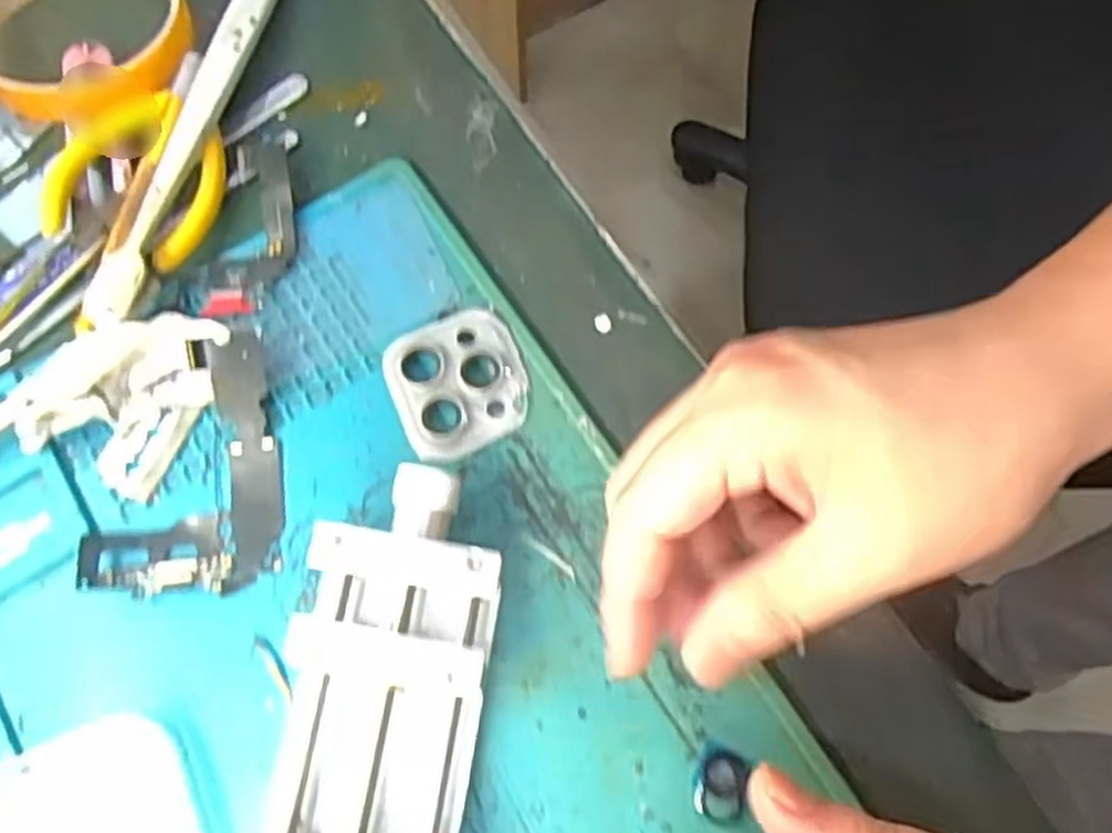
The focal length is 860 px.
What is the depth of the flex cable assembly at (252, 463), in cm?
28.6
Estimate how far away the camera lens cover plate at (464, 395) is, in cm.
29.7
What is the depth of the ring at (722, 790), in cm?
25.8
